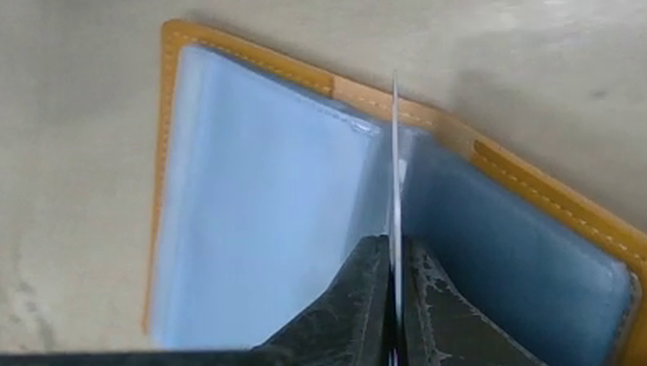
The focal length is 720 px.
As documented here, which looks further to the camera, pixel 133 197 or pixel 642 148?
pixel 133 197

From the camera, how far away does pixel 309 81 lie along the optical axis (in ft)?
0.567

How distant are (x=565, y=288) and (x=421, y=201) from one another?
0.120 ft

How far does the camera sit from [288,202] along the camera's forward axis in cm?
17.0

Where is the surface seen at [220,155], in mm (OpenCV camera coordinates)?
(-25, -7, 183)

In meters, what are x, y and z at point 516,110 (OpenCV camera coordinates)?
(0.040, -0.015, 0.144)

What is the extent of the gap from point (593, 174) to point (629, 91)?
0.018 metres

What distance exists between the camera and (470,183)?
0.460 ft

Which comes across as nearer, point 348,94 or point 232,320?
point 348,94

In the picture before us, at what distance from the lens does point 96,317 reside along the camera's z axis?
0.261m

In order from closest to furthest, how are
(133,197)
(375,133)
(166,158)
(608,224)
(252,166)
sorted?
(608,224) < (375,133) < (252,166) < (166,158) < (133,197)

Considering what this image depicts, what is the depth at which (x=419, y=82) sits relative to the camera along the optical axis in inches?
6.20

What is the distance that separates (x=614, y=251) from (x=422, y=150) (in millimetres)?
45

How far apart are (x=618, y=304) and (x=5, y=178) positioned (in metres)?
0.239

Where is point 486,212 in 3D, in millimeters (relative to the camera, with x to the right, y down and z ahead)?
(32, 6, 137)

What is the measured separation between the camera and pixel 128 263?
24.2 cm

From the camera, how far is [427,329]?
0.093 m

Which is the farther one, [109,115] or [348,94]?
[109,115]

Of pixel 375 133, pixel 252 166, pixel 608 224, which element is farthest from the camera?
pixel 252 166

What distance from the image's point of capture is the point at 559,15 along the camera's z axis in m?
0.134

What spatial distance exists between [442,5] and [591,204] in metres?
0.053

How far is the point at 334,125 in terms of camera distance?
6.22 inches

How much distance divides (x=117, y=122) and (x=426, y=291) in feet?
0.498
